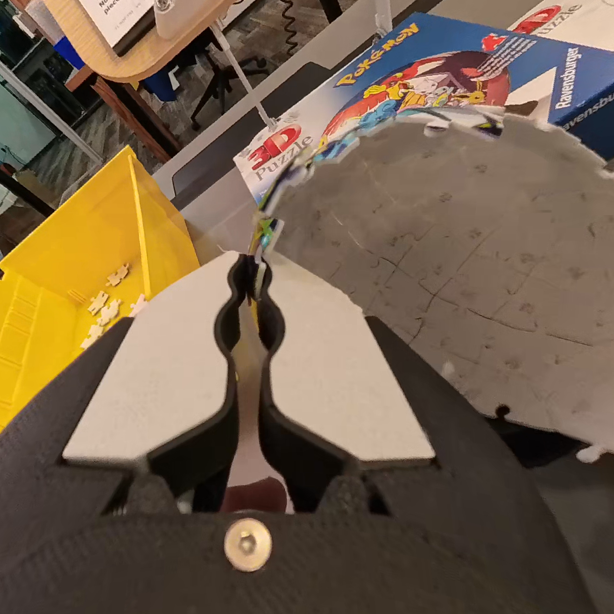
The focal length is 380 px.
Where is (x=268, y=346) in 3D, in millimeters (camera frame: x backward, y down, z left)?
(-106, 11, 12)

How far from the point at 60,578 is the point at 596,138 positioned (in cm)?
26.9

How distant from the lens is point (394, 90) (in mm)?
270

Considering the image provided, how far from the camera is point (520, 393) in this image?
151 millimetres

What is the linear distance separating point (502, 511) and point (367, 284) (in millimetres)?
91

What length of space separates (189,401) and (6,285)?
1.439ft

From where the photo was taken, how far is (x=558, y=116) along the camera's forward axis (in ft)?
0.644

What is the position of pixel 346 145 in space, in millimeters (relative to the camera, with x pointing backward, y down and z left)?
(-111, -48, -11)

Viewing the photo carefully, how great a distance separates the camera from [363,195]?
4.90 inches

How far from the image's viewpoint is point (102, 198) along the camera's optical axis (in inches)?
15.27

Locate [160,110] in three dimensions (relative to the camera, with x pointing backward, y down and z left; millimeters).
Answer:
(-3309, -1880, 1406)

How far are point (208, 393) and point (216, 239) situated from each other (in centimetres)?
32.6

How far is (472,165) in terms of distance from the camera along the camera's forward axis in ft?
0.383

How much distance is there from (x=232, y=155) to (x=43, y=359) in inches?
12.90

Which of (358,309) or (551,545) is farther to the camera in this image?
(358,309)

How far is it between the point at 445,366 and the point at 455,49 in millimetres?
226

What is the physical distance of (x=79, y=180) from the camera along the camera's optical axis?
362.6 cm

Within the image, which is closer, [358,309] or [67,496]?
[67,496]

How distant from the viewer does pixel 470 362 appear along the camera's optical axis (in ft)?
0.505

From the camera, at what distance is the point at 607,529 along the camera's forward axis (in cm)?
15.4
